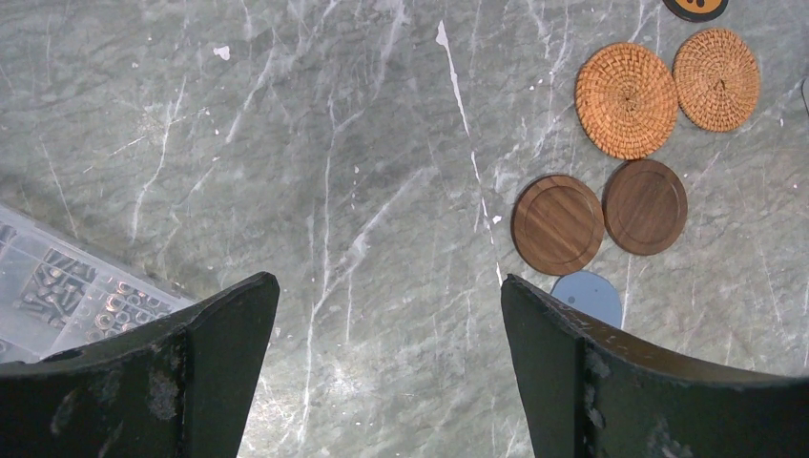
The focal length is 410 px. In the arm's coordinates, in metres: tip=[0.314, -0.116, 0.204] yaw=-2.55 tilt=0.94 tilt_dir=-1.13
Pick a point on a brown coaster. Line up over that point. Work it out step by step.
Brown coaster: at (557, 218)
Going straight down, the gripper lands at: (348, 261)
Gap right in the image ≈ 0.184 m
Gap up in the image ≈ 0.039 m
Image right, in the arm's axes = (cos(yaw), sin(yaw)) = (cos(-2.55), sin(-2.55)) = (-0.830, -0.558)
Image up, in the arm's axes = (-sin(yaw), cos(yaw)) = (0.558, -0.830)
Move = gap right × image right + gap up × image up = 0.184 × (-0.830, -0.558) + 0.039 × (0.558, -0.830) = (-0.131, -0.135) m
Goal = tip + move = (0.314, -0.116) + (-0.131, -0.135) = (0.183, -0.251) m
Length of the move = √((-0.131)² + (-0.135)²) = 0.188 m
Lined up before the move (within 0.02 m)? 0.188 ≥ 0.02, so no
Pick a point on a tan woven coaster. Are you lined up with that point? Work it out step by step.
Tan woven coaster: at (625, 85)
Going straight down, the gripper lands at: (348, 261)
Gap right in the image ≈ 0.251 m
Gap up in the image ≈ 0.164 m
Image right, in the arm's axes = (cos(yaw), sin(yaw)) = (cos(-2.55), sin(-2.55)) = (-0.830, -0.558)
Image up, in the arm's axes = (-sin(yaw), cos(yaw)) = (0.558, -0.830)
Move = gap right × image right + gap up × image up = 0.251 × (-0.830, -0.558) + 0.164 × (0.558, -0.830) = (-0.117, -0.276) m
Goal = tip + move = (0.314, -0.116) + (-0.117, -0.276) = (0.197, -0.392) m
Length of the move = √((-0.117)² + (-0.276)²) = 0.300 m
Lined up (within 0.02 m)? 0.300 ≥ 0.02, so no
